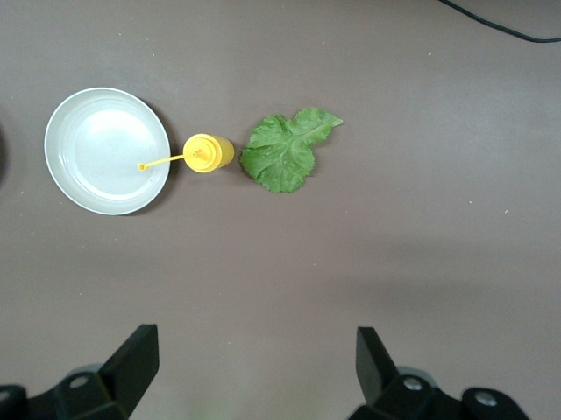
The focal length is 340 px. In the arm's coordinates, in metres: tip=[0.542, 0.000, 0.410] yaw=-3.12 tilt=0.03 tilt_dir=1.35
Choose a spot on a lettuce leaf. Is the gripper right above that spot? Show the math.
Lettuce leaf: pixel (277, 157)
Where the gripper would land: (275, 210)
Error right in the image ≈ 0.005 m
Error up in the image ≈ 0.088 m
Image right, in the arm's axes = (cos(yaw), sin(yaw)) = (cos(-3.12), sin(-3.12)) = (-1.000, -0.022)
Image up, in the arm's axes = (-sin(yaw), cos(yaw)) = (0.022, -1.000)
Move = error right · image right + error up · image up = 0.005 · (-1.000, -0.022) + 0.088 · (0.022, -1.000) = (-0.003, -0.088) m
New position = tip + move = (0.542, 0.000) + (-0.003, -0.088) = (0.539, -0.088) m
Distance to move = √((-0.003)² + (-0.088)²) = 0.088 m
Lined up (within 0.02 m)? 0.088 ≥ 0.02, so no
